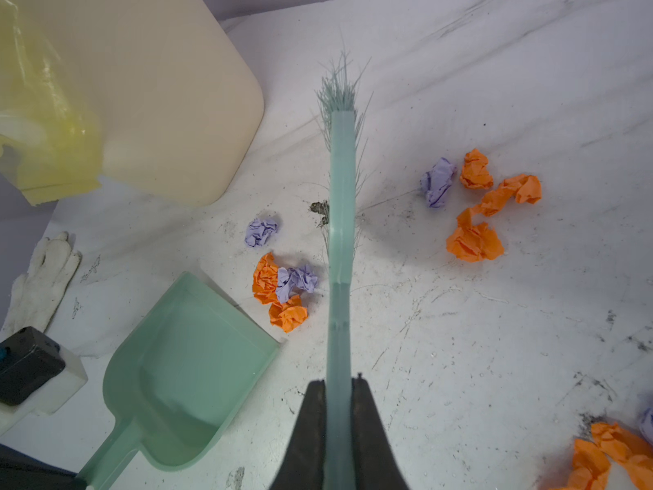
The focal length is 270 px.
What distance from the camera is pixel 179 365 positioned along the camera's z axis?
306 mm

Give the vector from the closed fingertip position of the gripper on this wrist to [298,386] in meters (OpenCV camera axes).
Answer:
(-0.027, 0.073, 0.162)

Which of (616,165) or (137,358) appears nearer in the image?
(616,165)

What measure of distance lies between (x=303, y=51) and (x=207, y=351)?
0.362m

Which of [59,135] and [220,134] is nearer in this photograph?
[59,135]

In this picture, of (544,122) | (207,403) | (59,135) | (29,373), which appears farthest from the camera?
(207,403)

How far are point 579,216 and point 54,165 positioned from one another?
41.1 centimetres

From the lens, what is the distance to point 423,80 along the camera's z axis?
0.279m

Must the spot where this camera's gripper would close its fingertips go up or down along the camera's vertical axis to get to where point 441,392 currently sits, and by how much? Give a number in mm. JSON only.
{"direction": "down", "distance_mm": 58}

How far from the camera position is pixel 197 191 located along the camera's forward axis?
322 millimetres

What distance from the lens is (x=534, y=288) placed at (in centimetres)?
20.4

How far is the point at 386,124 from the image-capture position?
28.5 centimetres

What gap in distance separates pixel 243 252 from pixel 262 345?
98 millimetres

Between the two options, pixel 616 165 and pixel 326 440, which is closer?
pixel 326 440

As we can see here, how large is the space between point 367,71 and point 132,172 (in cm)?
26.3

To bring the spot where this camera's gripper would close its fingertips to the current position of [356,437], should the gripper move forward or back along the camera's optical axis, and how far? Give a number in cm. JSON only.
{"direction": "back", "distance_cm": 2.5}

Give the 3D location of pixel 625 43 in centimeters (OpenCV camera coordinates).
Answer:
(24.8, -15.7, 21.5)

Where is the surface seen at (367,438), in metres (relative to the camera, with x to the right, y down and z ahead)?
(0.010, 0.044, 0.069)

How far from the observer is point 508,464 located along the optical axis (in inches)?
7.42

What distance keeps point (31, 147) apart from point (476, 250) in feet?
1.122

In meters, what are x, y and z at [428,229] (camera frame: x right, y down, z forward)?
(0.092, -0.014, 0.244)

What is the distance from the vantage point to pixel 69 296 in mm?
426

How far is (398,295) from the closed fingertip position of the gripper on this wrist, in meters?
0.158

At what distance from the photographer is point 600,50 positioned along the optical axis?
0.221 metres

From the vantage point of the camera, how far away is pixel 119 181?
270mm

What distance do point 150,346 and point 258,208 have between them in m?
0.186

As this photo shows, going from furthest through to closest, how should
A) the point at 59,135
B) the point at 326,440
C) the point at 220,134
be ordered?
the point at 220,134 → the point at 59,135 → the point at 326,440
